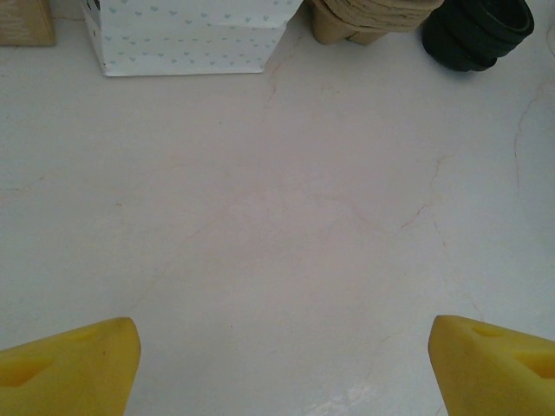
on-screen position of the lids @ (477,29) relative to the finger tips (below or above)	Above
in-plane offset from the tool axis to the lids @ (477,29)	Right 17.4 cm / up 8.5 cm
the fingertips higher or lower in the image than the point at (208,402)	Higher
